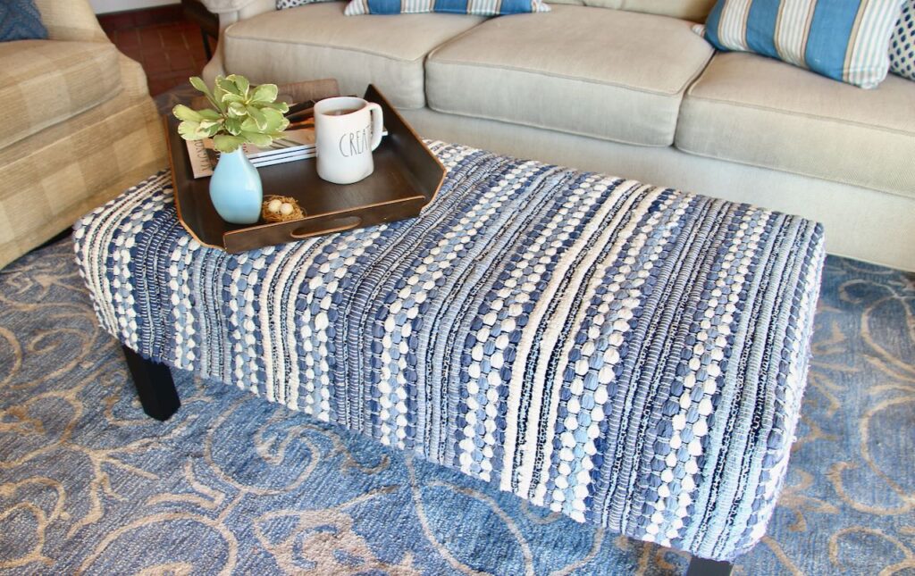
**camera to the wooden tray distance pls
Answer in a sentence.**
That's 1.61 metres.

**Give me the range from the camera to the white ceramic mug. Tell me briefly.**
1.60 metres.

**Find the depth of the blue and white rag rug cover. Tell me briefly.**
1.35 metres, roughly.

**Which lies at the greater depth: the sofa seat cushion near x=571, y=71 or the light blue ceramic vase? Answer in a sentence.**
The sofa seat cushion is deeper.

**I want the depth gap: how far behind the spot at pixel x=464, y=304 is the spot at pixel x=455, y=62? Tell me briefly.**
About 0.83 metres.

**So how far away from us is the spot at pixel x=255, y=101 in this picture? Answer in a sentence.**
Its depth is about 1.47 metres.

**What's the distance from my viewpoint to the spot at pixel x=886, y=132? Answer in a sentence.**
It's about 1.91 metres away.

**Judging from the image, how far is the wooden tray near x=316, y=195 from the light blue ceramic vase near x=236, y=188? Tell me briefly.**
About 0.15 metres apart.

